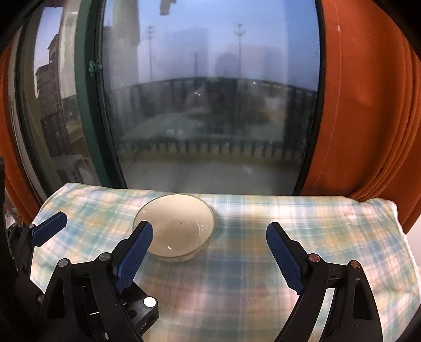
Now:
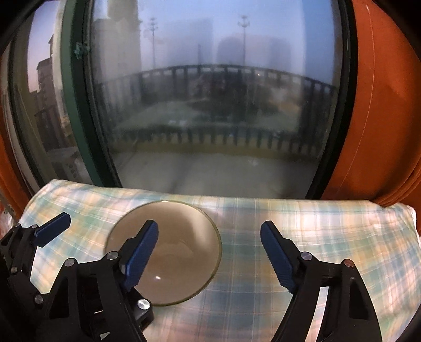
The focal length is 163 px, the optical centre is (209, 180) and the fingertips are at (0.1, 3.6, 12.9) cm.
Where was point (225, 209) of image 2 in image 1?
[218, 203]
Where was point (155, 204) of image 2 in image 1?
[166, 197]
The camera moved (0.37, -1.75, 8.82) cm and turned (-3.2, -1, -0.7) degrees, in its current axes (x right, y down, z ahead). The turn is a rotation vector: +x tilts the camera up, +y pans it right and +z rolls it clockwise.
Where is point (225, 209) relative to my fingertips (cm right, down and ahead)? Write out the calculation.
Same point in image 1: (218, 203)
Lens distortion: small
Without the rotation = (218, 203) rotated by (3.2, 1, 0.7) degrees = (221, 194)
Disparity in y = 194 - 209 = -15 px
Pixels from centre = 194 - 180 = 14 px
Depth = (focal length × move down - pixels from centre × move ahead) / disparity = (163 × (-1.75) - 14 × 8.82) / (-15) = (-285.25 - 123.48) / (-15) = -408.73 / (-15) = 27.2 cm
Right of the camera ≈ 2.8 cm
Down from the camera ≈ 5.0 cm
From the fingertips = (right, down, depth) - fingertips = (2.8, 5.0, 27.2) - (0.1, 3.6, 12.9) = (2.7, 1.4, 14.3) cm
Would closing now pinch that exact spot? no
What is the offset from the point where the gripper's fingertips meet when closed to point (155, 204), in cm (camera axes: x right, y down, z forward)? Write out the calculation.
Same point in image 1: (166, 197)
Lens distortion: small
Without the rotation = (166, 197) rotated by (3.2, 1, 0.7) degrees = (169, 187)
Disparity in y = 187 - 204 = -17 px
Pixels from centre = 187 - 180 = 7 px
Depth = (focal length × move down - pixels from centre × move ahead) / disparity = (163 × (-1.75) - 7 × 8.82) / (-17) = (-285.25 - 61.74) / (-17) = -346.99 / (-17) = 20.4 cm
Right of the camera ≈ -7.0 cm
Down from the camera ≈ 3.1 cm
From the fingertips = (right, down, depth) - fingertips = (-7.0, 3.1, 20.4) - (0.1, 3.6, 12.9) = (-7.1, -0.5, 7.5) cm
Would closing now pinch that exact spot? no
